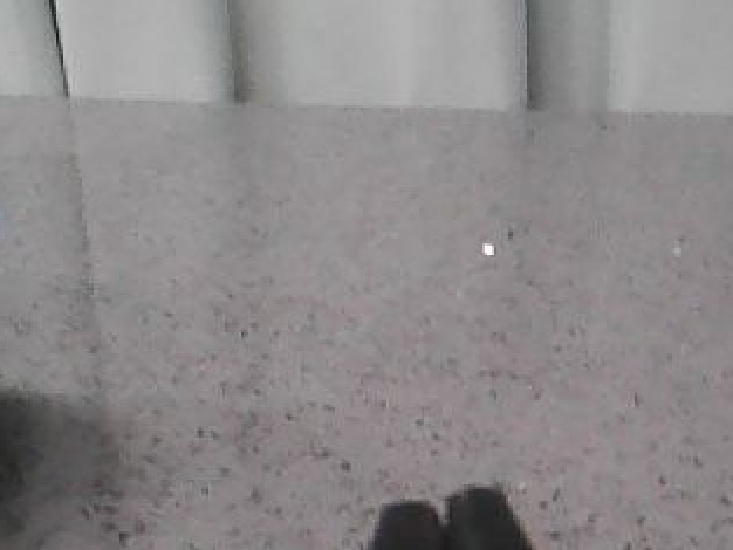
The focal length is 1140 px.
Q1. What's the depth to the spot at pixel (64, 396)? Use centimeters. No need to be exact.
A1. Depth: 35 centimeters.

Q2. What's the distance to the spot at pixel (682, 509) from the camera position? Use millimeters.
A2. 284 millimeters.

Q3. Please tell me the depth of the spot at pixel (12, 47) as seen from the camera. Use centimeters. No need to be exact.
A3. 66 centimeters from the camera.

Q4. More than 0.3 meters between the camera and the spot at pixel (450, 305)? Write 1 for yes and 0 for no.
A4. 1

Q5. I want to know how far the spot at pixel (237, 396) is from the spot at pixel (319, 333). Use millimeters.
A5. I get 47 millimeters.

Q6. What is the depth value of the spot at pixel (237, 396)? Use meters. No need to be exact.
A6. Estimated at 0.35 meters.

